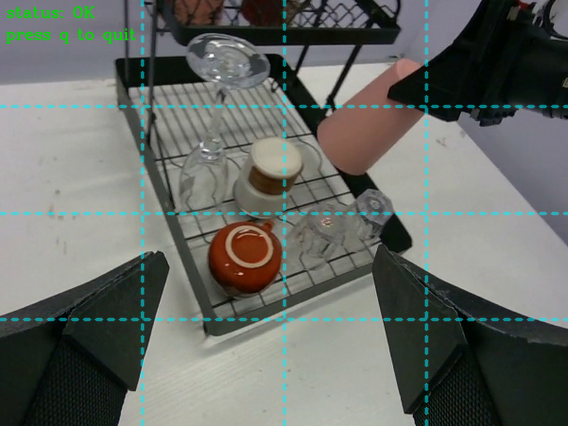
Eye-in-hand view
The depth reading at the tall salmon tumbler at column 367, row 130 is 41.3cm.
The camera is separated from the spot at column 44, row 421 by 7.7cm.
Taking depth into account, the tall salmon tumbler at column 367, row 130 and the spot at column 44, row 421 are 39.0cm apart.
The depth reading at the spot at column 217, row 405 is 37.3cm.
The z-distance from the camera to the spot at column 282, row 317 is 44.7cm.
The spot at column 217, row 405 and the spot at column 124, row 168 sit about 32.4cm from each other.
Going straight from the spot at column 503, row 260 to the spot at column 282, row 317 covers 41.8cm.
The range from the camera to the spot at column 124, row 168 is 50.1cm.
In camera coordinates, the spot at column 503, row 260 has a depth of 62.2cm.
